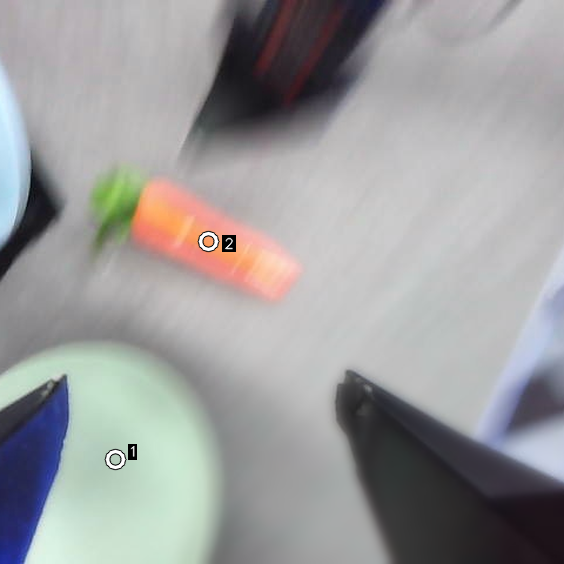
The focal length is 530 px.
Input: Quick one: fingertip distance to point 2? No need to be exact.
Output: 29 cm
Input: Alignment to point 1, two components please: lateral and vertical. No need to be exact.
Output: left 6 cm / down 17 cm
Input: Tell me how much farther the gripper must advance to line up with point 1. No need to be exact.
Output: 18 cm
